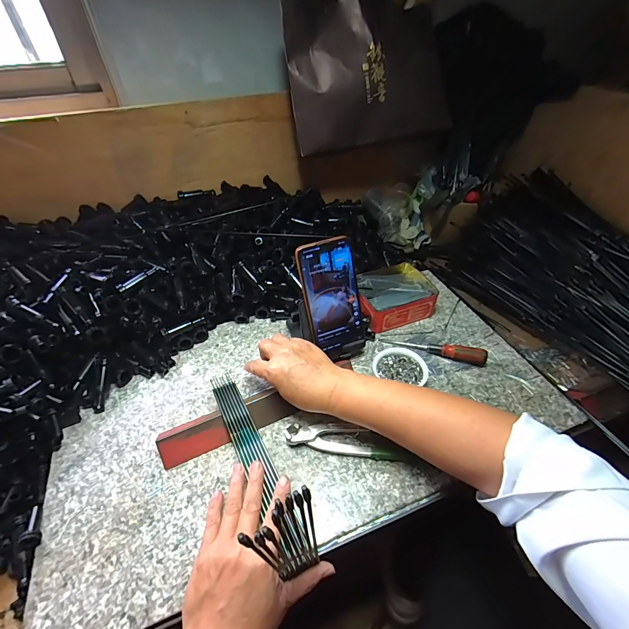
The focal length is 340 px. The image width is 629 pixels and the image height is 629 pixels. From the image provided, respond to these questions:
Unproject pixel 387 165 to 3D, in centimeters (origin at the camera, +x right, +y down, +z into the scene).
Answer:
(15.8, -32.0, 72.5)

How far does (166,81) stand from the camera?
24.48 inches

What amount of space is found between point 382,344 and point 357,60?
0.466m

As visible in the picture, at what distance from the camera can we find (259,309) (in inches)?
22.34

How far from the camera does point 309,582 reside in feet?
1.051

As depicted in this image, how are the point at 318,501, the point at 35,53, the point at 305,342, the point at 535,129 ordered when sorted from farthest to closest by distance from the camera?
the point at 535,129 > the point at 35,53 > the point at 305,342 > the point at 318,501

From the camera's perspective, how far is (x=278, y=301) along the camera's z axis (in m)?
0.573

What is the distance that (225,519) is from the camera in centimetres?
33.2

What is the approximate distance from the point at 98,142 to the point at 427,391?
63.0cm

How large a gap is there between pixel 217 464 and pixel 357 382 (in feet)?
0.633

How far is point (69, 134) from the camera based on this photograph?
54.0 centimetres

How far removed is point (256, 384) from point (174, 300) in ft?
0.608

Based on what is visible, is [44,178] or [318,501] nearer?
[318,501]

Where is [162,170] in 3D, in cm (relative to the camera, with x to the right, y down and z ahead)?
(-27.8, -26.3, 61.8)

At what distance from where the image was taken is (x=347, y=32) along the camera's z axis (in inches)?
21.37

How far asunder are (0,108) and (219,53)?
0.398m

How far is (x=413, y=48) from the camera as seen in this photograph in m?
0.598

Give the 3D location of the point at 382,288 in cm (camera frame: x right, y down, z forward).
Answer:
(11.8, -4.4, 58.1)

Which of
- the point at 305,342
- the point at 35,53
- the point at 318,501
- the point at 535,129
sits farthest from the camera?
the point at 535,129

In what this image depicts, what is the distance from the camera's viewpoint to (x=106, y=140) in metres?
0.554

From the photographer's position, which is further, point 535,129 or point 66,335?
point 535,129

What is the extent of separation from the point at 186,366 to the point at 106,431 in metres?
0.127

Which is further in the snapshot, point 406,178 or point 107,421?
point 406,178
